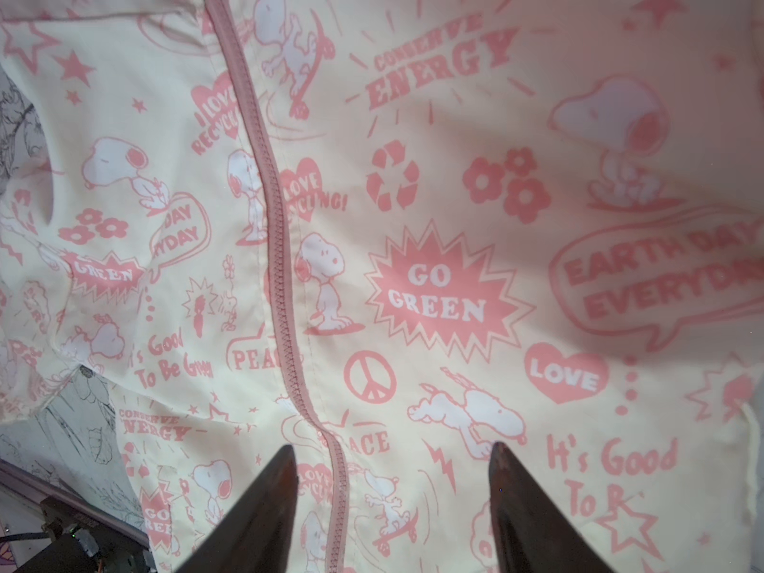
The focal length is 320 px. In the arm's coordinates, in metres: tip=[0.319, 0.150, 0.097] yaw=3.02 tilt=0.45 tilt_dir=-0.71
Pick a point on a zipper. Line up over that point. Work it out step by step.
Zipper: at (279, 238)
Spot straight below the gripper: (445, 364)
Offset right in the picture ≈ -0.103 m
Offset up in the picture ≈ 0.051 m
Picture right, in the arm's axes = (cos(yaw), sin(yaw)) = (cos(3.02), sin(3.02)) = (-0.993, 0.121)
Picture up, in the arm's axes = (-sin(yaw), cos(yaw)) = (-0.121, -0.993)
Move = offset right · picture right + offset up · picture up = -0.103 · (-0.993, 0.121) + 0.051 · (-0.121, -0.993) = (0.096, -0.063) m
Goal = tip + move = (0.319, 0.150) + (0.096, -0.063) = (0.415, 0.087) m
Distance to move = √(0.096² + (-0.063)²) = 0.115 m
Lined up before moving (within 0.02 m)? 0.115 ≥ 0.02, so no
